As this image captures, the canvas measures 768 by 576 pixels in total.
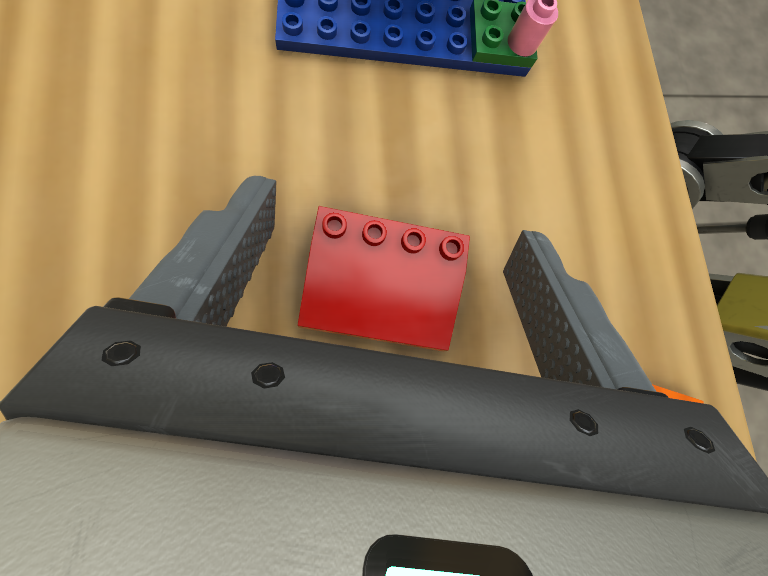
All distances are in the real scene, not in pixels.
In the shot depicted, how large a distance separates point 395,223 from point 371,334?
0.047 meters

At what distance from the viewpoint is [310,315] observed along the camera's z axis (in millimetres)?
162

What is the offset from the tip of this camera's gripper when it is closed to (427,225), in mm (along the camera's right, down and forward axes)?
(15, -7, 36)

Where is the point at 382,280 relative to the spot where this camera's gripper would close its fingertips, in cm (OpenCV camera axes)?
(-0.6, 1.9, 1.1)

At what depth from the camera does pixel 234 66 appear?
189mm

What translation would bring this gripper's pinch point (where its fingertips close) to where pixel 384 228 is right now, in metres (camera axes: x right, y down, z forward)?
(-0.005, -0.001, 0.008)

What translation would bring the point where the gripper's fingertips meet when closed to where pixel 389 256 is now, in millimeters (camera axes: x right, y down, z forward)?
(-3, 10, 10)

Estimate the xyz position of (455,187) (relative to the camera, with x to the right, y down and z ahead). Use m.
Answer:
(0.034, -0.048, 0.193)

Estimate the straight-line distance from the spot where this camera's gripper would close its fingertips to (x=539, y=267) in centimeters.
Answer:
5.2

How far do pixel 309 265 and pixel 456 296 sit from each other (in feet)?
0.200

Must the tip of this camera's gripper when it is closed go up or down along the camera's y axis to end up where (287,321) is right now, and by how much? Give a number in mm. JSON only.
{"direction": "down", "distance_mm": 36}

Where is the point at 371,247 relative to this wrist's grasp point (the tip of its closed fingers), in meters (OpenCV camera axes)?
(-0.010, 0.006, 0.010)

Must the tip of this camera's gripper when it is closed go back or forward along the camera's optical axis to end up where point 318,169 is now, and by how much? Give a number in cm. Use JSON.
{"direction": "forward", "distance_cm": 3.4}

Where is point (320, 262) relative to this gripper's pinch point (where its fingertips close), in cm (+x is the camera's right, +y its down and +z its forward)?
(-3.0, 1.2, 0.8)

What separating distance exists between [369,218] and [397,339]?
0.167 feet

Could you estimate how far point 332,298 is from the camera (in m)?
0.162

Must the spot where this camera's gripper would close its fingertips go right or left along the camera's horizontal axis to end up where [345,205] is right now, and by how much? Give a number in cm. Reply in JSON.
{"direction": "left", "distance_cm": 2.3}

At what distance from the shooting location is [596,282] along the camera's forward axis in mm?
193

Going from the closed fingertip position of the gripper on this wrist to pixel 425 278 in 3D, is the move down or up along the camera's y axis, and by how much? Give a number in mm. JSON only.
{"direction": "down", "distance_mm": 19}

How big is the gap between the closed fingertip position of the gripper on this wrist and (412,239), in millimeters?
14
